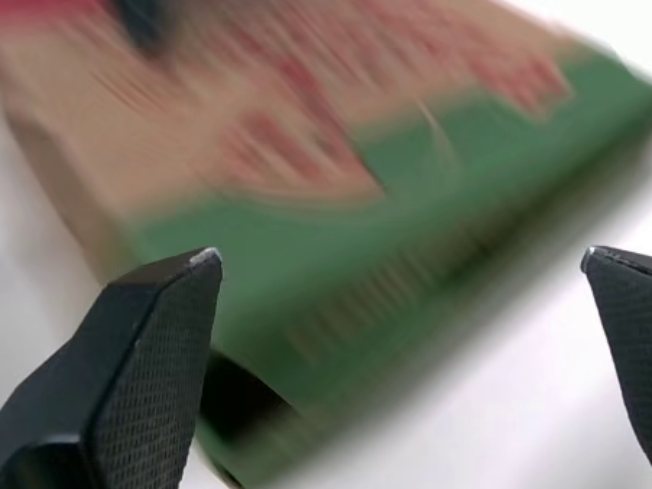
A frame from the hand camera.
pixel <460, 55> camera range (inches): 8.7
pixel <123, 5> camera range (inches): 7.7
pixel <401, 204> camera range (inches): 6.4
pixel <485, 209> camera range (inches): 6.6
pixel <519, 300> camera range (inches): 8.3
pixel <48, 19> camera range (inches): 8.6
